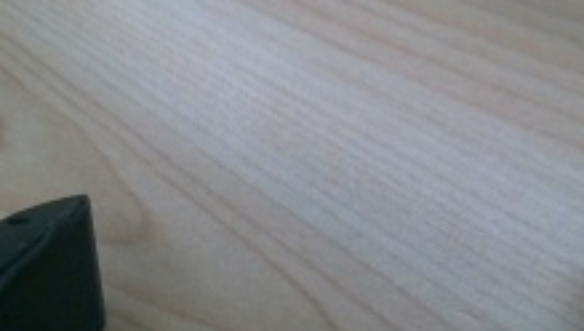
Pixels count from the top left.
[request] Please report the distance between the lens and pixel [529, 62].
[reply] 12.4 cm
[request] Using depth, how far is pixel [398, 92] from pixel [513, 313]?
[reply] 5.0 cm
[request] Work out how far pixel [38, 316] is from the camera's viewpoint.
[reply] 6.9 cm
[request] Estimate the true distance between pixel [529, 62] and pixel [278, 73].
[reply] 5.5 cm
